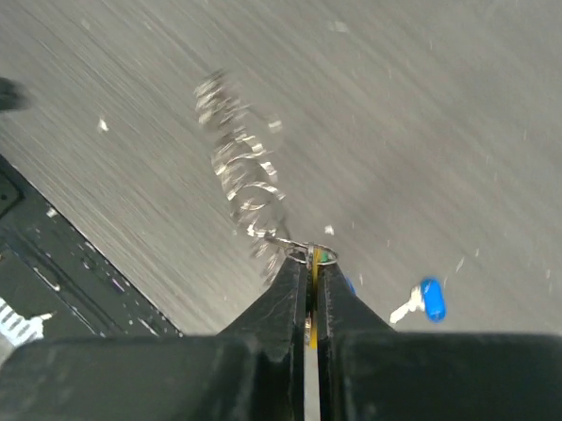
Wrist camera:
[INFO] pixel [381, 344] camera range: 3.4 cm.
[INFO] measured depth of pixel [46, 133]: 48.0 cm.
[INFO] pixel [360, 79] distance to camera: 47.2 cm.
